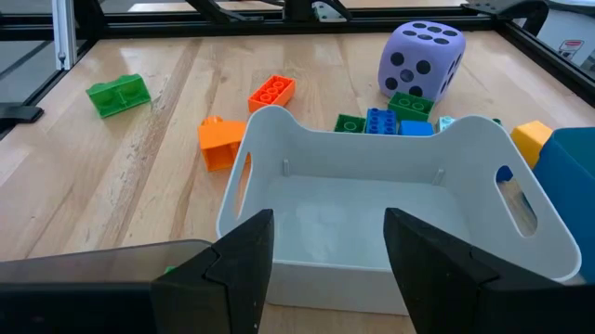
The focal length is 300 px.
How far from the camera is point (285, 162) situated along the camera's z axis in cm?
27.8

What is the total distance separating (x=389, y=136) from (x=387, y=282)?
0.14 m

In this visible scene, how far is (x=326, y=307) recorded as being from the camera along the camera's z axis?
0.666 feet

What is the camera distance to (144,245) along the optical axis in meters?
0.25

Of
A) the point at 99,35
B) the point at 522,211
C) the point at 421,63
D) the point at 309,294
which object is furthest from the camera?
the point at 99,35

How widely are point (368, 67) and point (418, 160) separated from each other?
0.24 metres

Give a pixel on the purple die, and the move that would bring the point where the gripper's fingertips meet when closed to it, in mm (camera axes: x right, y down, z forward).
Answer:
[418,57], offset (126, -144, 231)

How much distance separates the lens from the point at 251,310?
0.249ft

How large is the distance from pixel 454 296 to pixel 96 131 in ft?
1.31

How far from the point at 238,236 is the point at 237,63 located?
0.43 m

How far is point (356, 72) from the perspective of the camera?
0.44 m

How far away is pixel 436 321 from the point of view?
7.2cm

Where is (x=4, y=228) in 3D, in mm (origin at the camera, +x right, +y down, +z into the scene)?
(-255, 52, 257)

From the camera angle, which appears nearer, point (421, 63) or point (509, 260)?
point (509, 260)

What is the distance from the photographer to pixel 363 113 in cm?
37.4

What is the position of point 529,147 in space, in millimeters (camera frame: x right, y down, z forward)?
(231, -21, 298)

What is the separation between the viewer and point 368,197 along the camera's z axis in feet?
0.91

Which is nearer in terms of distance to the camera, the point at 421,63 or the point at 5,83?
the point at 421,63
